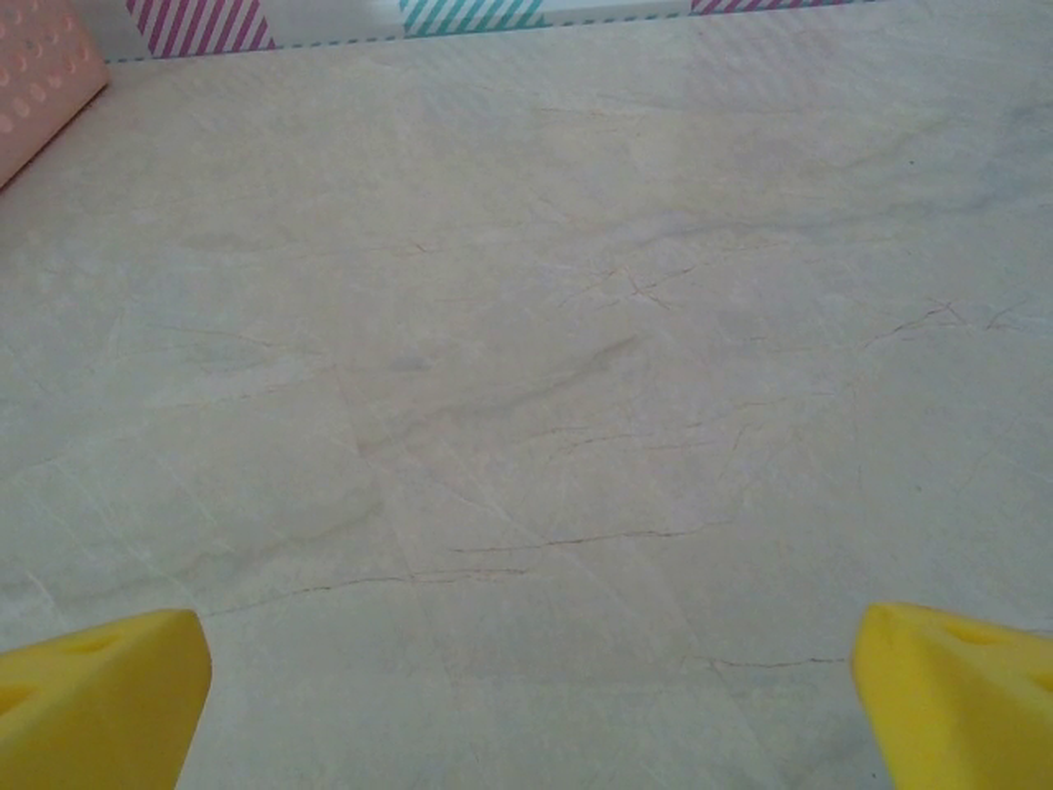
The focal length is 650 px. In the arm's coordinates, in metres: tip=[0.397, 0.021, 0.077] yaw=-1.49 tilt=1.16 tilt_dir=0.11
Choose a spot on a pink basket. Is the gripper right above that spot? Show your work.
Pink basket: at (53, 69)
Going straight down, the gripper lands at: (554, 745)
Offset right in the image: about -0.249 m
Offset up in the image: about 0.317 m
Image right, in the arm's axes = (cos(yaw), sin(yaw)) = (cos(-1.49), sin(-1.49)) = (0.081, -0.997)
Image up, in the arm's axes = (-sin(yaw), cos(yaw)) = (0.997, 0.081)
Move = offset right * image right + offset up * image up = -0.249 * (0.081, -0.997) + 0.317 * (0.997, 0.081) = (0.296, 0.274) m
Goal = tip + move = (0.397, 0.021) + (0.296, 0.274) = (0.693, 0.295) m
Length of the move = sqrt(0.296^2 + 0.274^2) = 0.403 m
Lined up (within 0.02 m)? 0.403 >= 0.02, so no
